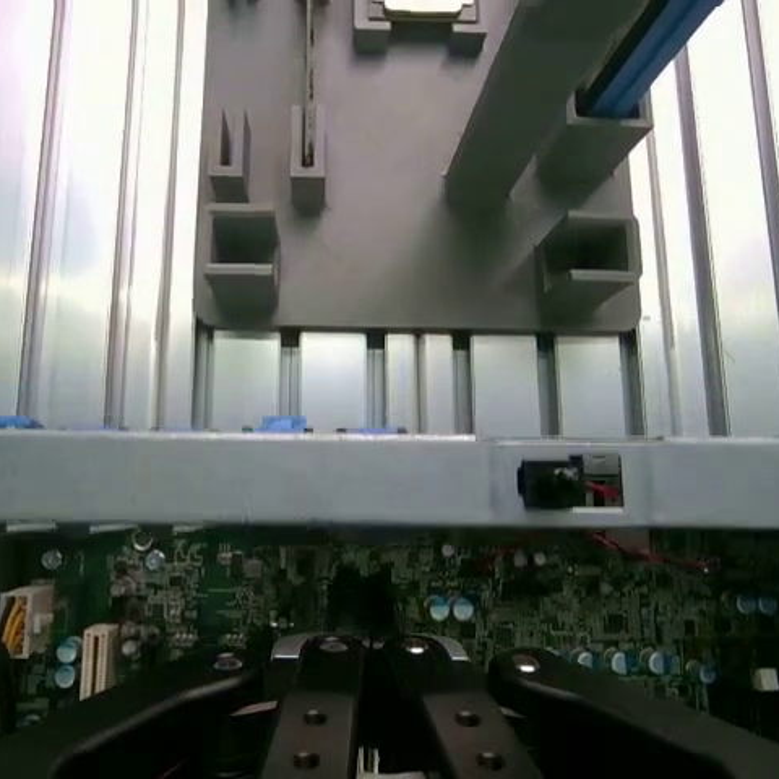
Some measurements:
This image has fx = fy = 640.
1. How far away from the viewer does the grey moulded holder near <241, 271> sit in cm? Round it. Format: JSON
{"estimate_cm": 26}
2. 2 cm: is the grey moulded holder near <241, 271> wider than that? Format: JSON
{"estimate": true}
